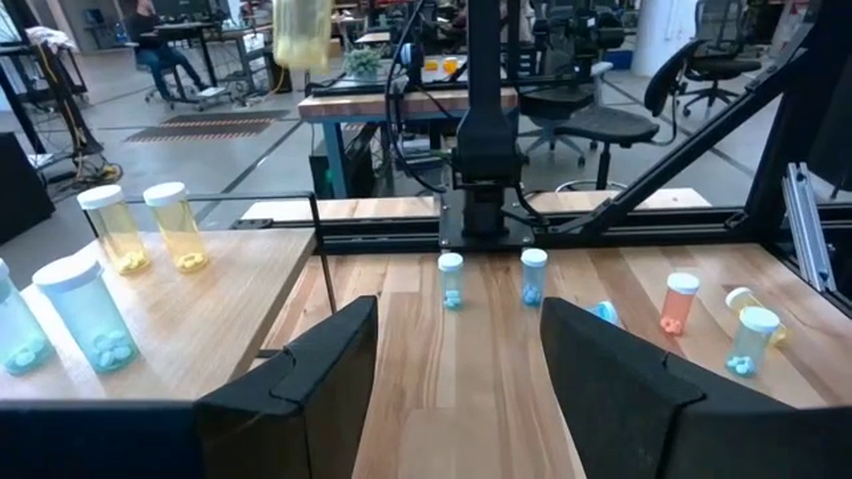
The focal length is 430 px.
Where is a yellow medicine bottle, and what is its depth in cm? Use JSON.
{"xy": [167, 201], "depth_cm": 29.1}
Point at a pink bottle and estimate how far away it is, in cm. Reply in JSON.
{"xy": [684, 284], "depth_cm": 40.5}
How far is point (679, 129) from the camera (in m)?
3.038
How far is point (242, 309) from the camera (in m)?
0.272
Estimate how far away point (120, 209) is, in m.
0.299
